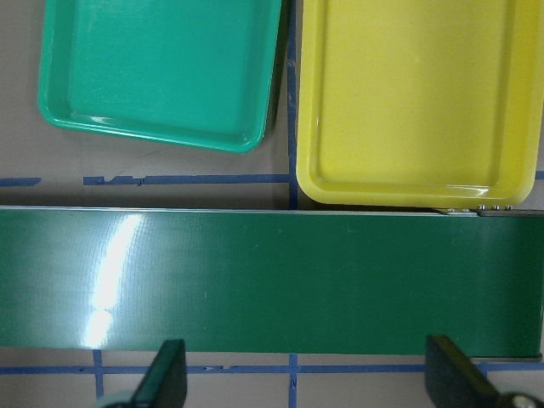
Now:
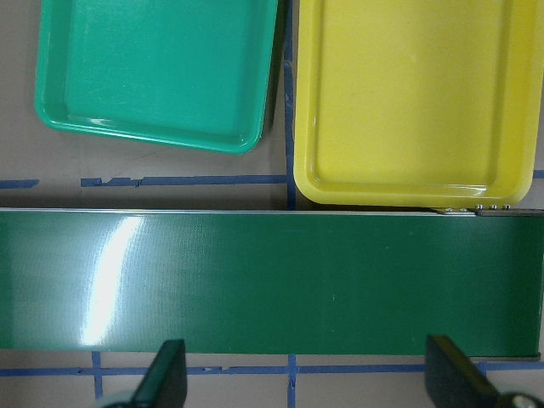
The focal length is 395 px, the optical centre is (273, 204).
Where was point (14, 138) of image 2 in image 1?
[16, 136]
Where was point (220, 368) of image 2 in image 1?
[221, 367]
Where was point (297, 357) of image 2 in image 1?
[298, 356]
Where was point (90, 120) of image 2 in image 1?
[93, 118]
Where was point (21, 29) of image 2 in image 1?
[24, 27]
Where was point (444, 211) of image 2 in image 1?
[447, 211]
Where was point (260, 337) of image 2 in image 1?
[262, 337]
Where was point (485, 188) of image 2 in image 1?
[487, 188]
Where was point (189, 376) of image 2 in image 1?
[190, 375]
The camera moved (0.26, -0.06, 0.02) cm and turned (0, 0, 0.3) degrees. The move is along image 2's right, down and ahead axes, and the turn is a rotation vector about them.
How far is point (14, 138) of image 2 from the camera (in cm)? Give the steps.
In image 1: (16, 136)
Lens distortion: small
With the camera's turn undone = (16, 136) rotated by (0, 0, -0.3) degrees = (16, 137)
Shift in x = 16 - 14 = 2 px, too small to triangulate
Depth by eye: about 46.4 cm
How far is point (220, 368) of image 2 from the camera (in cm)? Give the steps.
In image 1: (221, 367)
Lens distortion: small
With the camera's turn undone = (221, 367) rotated by (0, 0, -0.3) degrees = (222, 367)
Shift in x = 222 - 220 = 2 px, too small to triangulate
Depth by eye: about 49.2 cm
